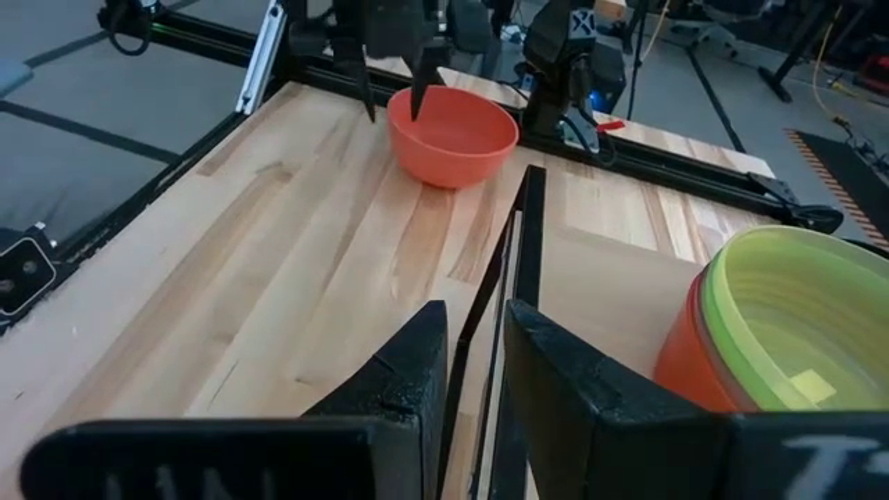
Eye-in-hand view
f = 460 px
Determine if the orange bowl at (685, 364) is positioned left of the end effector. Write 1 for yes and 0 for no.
0
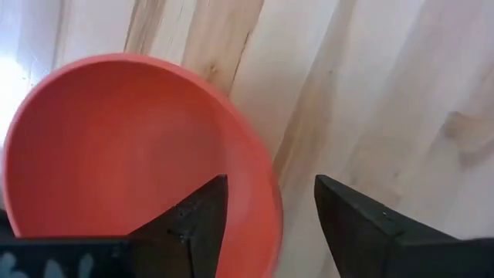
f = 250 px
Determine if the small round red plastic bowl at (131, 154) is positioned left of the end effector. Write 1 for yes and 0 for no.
1
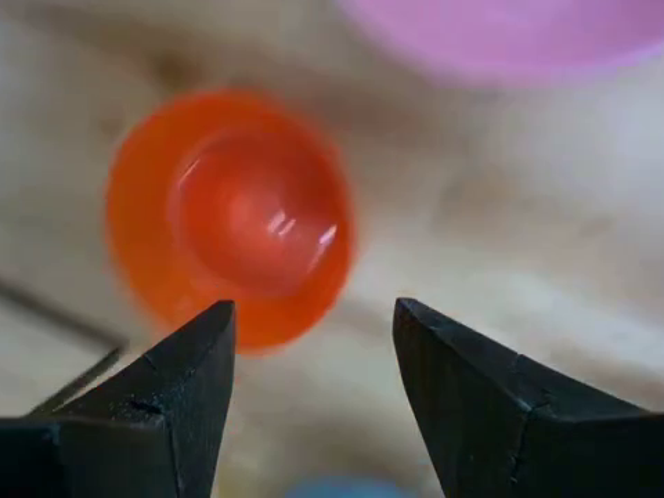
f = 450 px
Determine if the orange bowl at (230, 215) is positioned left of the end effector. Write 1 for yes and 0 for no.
1
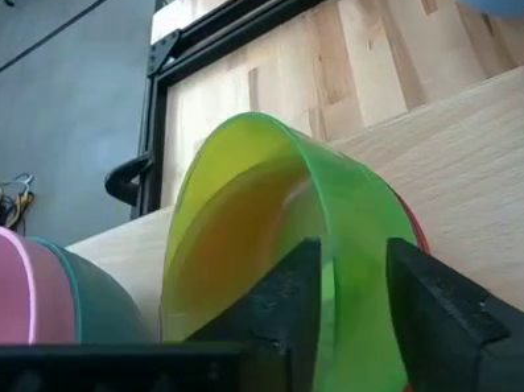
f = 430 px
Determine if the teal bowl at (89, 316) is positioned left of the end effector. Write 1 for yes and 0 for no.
1
